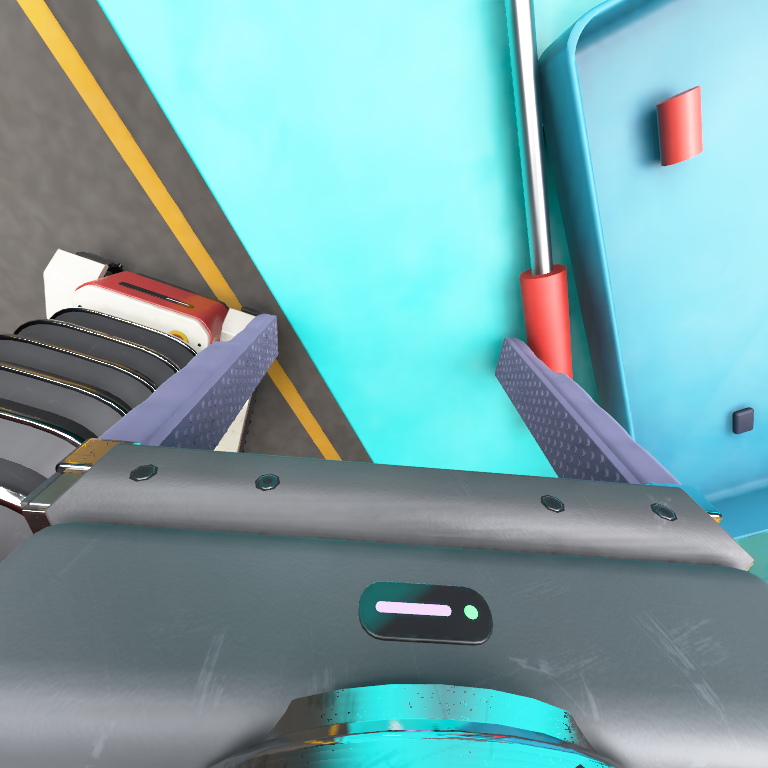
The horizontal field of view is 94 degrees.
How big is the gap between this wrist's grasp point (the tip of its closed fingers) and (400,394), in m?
0.034

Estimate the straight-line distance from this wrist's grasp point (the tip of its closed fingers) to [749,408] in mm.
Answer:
226

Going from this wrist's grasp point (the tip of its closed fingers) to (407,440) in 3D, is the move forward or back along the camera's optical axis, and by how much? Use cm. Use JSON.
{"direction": "forward", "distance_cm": 3.3}

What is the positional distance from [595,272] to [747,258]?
0.094 m

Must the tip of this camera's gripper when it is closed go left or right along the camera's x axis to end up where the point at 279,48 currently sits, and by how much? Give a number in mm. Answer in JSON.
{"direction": "left", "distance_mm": 47}

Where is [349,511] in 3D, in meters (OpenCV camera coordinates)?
(-0.006, 0.024, 0.067)

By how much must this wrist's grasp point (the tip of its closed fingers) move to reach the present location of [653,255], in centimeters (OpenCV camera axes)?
(13.4, -4.4, -2.4)

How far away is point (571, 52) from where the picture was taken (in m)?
0.122

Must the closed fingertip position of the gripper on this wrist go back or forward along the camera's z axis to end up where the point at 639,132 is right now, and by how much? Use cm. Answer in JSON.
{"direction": "back", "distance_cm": 4.8}

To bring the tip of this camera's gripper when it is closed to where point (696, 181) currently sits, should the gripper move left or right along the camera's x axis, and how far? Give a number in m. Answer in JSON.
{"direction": "right", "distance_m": 0.143}

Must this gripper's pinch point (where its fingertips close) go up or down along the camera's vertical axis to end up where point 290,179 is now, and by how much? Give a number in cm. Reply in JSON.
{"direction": "up", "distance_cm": 7.5}

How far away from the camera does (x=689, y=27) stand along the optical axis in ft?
0.468

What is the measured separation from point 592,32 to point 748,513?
29.8 centimetres

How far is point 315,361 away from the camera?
0.700ft

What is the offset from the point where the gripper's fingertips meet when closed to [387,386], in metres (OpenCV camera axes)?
(-0.001, 0.024, 0.014)

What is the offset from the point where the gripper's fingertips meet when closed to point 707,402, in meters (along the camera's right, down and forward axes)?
(0.199, 0.034, 0.016)

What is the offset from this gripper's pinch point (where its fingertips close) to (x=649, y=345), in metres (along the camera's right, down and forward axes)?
(0.149, 0.000, -0.001)

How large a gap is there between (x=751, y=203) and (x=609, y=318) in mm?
91

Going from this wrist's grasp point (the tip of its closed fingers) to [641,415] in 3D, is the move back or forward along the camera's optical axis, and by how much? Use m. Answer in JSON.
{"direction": "forward", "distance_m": 0.021}

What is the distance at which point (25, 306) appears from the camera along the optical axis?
1.009 meters
